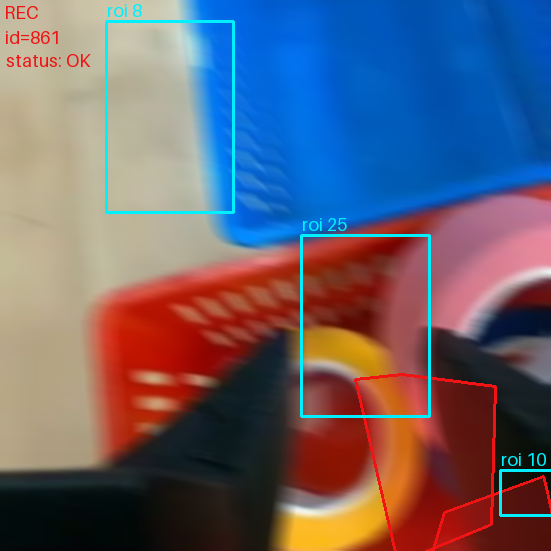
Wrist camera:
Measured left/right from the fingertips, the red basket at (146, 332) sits 5.7 cm left.
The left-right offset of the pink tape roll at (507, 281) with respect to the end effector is 3.5 cm right.
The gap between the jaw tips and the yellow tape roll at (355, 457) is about 7.6 cm.
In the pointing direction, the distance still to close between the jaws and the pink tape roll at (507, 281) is 2.2 cm.
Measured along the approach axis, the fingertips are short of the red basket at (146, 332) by 3.6 cm.
